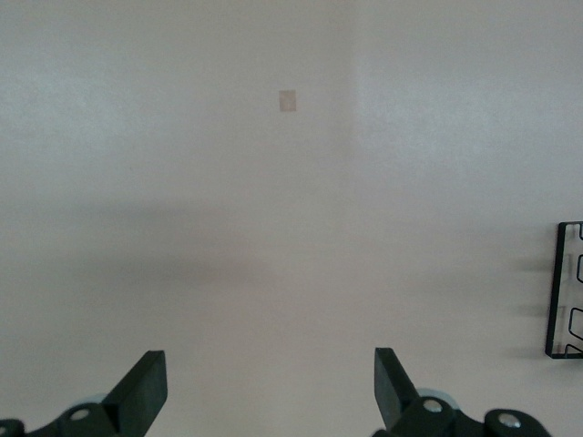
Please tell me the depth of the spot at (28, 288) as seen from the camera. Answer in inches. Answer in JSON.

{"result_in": 21.7}

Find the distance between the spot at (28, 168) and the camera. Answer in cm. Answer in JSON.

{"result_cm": 52.0}

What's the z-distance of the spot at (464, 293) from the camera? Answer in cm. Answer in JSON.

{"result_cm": 56.2}

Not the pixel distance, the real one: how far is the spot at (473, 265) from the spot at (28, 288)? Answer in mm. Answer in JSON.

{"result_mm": 702}

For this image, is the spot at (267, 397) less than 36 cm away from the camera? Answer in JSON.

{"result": false}

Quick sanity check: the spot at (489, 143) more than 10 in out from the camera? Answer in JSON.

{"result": true}

